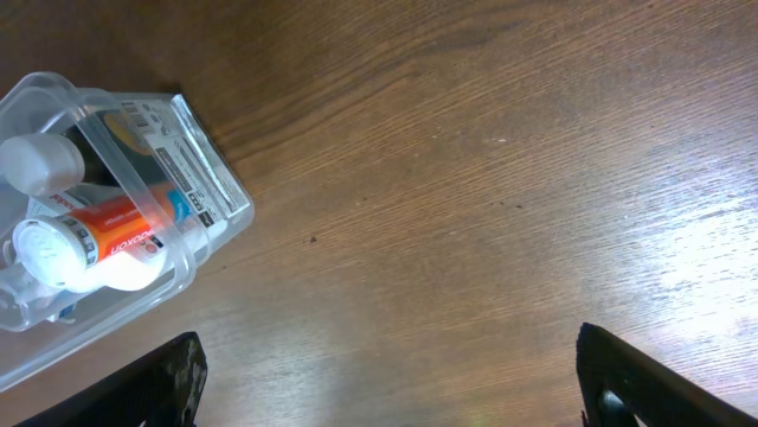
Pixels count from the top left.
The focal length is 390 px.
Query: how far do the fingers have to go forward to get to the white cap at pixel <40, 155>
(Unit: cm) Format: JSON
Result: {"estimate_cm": 10.9}
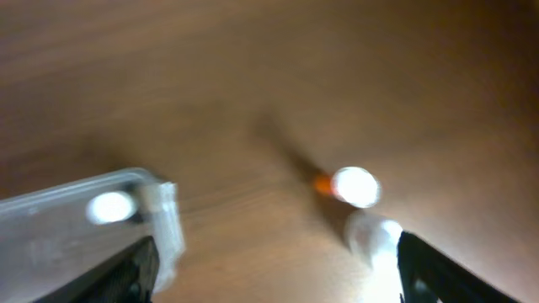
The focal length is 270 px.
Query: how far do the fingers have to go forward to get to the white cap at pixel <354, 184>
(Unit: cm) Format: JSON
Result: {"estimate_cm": 15.4}
